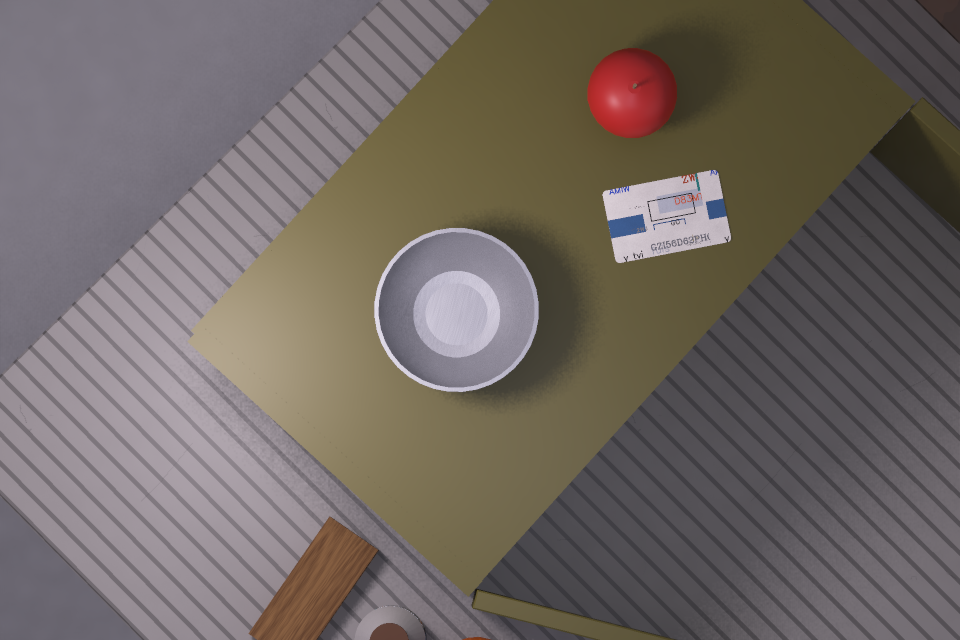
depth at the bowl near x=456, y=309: 8 feet
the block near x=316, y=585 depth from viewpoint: 9 feet
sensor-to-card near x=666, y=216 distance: 8 feet
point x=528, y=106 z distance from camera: 8 feet
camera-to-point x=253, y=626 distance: 9 feet
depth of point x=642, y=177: 8 feet
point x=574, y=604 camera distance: 9 feet
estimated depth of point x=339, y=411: 8 feet
